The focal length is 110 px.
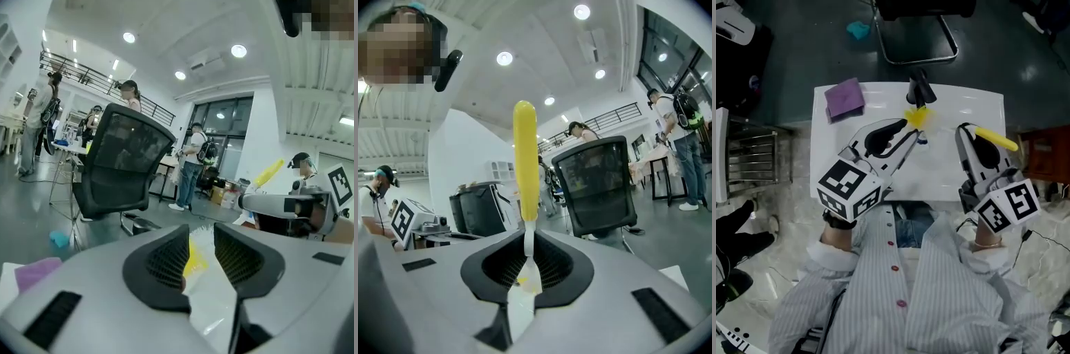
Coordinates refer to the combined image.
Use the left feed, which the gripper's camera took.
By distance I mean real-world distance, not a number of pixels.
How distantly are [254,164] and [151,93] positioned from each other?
241.43 inches

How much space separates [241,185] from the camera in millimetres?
2947

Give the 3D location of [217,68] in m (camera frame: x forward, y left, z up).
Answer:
(3.549, -1.552, 4.647)

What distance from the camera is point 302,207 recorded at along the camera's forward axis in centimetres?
9.3

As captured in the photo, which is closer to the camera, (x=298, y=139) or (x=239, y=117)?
(x=298, y=139)

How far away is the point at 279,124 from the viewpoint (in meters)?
1.910

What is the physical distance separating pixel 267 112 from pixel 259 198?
4613 mm

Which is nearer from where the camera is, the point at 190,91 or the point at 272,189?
the point at 272,189

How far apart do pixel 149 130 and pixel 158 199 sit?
1.930m

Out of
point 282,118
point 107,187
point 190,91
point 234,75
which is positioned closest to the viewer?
point 107,187

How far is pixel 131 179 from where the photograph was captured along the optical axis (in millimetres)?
775

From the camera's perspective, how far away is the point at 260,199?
130 millimetres

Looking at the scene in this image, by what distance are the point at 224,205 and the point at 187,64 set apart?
598.9cm

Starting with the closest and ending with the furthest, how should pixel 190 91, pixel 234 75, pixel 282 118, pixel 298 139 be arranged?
pixel 282 118
pixel 298 139
pixel 234 75
pixel 190 91

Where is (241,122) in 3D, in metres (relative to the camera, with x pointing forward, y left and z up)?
(3.956, -2.599, 2.244)

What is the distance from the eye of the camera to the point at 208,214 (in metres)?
2.225

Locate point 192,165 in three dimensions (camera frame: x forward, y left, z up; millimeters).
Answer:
(2012, -265, 202)

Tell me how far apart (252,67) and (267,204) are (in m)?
5.523

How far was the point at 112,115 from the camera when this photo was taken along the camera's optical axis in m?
0.466

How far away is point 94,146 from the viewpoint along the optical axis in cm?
51.7

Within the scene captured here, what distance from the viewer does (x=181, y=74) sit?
443.1 centimetres

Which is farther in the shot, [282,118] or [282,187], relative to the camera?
[282,187]

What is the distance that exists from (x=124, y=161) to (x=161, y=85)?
697.6cm
